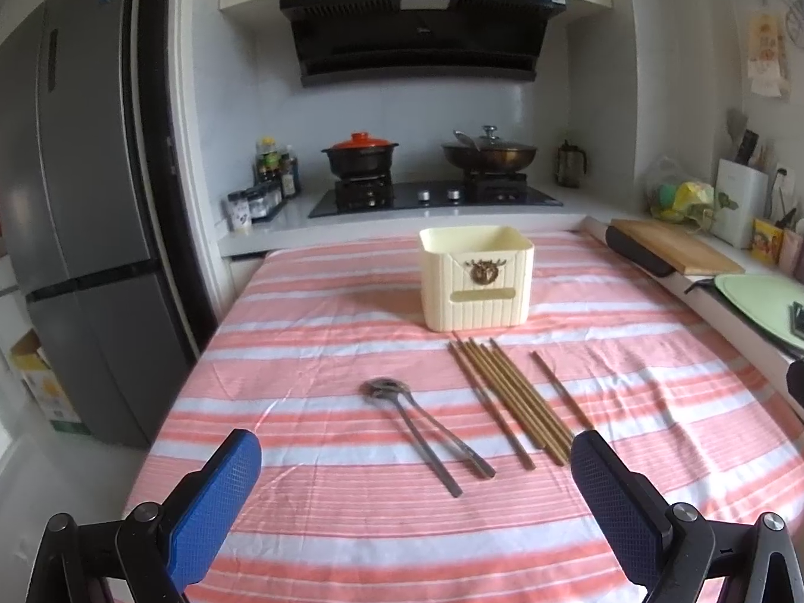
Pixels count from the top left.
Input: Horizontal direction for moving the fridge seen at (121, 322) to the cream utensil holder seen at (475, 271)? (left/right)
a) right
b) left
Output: a
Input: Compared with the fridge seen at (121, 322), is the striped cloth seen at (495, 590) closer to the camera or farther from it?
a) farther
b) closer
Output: b
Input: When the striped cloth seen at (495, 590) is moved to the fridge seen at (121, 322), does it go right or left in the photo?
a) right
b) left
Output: b
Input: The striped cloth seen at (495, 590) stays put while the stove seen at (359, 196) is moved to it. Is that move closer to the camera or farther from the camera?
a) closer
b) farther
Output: a
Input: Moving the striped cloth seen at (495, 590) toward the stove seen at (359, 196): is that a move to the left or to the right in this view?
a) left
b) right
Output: a
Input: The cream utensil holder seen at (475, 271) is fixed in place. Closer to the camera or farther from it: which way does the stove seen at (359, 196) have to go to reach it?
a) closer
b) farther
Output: a
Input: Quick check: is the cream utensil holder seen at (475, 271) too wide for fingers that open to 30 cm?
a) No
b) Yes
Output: a
